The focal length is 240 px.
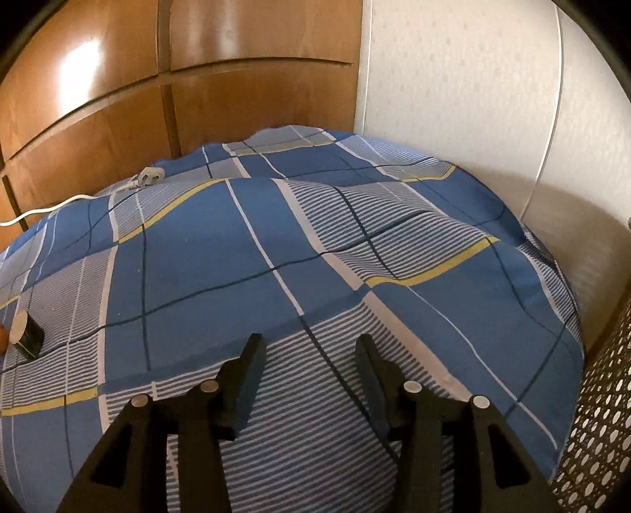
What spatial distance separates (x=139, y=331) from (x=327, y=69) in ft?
1.712

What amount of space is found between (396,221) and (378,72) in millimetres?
417

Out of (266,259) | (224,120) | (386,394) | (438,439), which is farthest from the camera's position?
(224,120)

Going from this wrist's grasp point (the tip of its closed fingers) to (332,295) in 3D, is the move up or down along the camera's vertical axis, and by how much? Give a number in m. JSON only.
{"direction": "up", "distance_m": 0.024}

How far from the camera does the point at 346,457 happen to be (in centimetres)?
7.9

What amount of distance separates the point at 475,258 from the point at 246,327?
0.169 metres

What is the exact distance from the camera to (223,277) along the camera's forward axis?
15.2cm

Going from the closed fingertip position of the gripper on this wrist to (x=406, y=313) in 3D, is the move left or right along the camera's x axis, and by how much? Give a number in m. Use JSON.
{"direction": "right", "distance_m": 0.047}

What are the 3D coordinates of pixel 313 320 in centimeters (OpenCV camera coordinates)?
(0.1, 2.5, 13.1)

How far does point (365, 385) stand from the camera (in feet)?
0.304

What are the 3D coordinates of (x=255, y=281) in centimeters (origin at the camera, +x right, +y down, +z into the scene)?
(-3.5, 0.5, 15.1)

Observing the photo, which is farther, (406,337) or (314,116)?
(314,116)

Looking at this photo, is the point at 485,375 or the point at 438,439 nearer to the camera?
the point at 438,439

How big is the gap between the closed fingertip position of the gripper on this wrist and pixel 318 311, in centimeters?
1.7

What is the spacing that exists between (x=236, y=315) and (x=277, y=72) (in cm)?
43.2

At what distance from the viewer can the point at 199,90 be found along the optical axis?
283mm

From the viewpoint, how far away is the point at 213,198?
0.182 metres

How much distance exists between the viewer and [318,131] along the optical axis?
14.88 inches

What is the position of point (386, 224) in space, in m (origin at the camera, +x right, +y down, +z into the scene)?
(0.056, -0.036, 0.171)

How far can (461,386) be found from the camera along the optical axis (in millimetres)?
77

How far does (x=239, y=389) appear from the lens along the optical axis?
7.5cm

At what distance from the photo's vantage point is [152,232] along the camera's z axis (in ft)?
0.598

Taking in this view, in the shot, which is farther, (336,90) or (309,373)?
(336,90)

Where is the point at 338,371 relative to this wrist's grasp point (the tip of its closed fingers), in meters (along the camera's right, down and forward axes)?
(0.012, 0.011, -0.019)

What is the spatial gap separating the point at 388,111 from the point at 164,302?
491 millimetres

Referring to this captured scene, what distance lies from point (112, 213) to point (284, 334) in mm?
224

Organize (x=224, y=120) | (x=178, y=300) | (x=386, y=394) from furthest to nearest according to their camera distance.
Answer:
(x=224, y=120) > (x=178, y=300) > (x=386, y=394)
